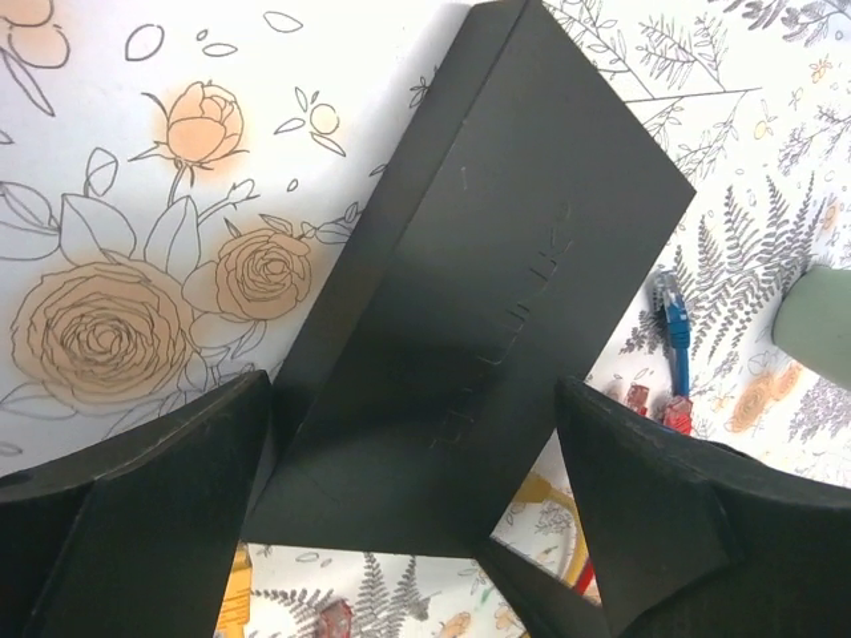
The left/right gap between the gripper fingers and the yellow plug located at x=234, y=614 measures 2 inches left.
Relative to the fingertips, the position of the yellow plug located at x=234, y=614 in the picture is lower.
